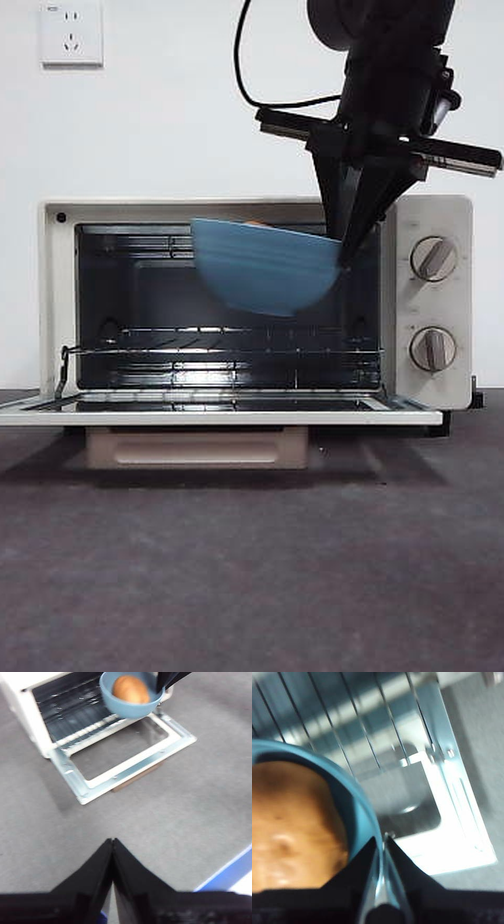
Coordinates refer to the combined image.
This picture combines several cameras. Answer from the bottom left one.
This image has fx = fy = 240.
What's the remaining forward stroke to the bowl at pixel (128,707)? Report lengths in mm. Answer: 349 millimeters.
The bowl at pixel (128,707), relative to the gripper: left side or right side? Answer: Right.
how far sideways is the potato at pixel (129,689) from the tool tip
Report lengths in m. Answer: 0.031 meters to the right.
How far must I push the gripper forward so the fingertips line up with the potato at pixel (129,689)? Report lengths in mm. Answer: 372 millimeters.
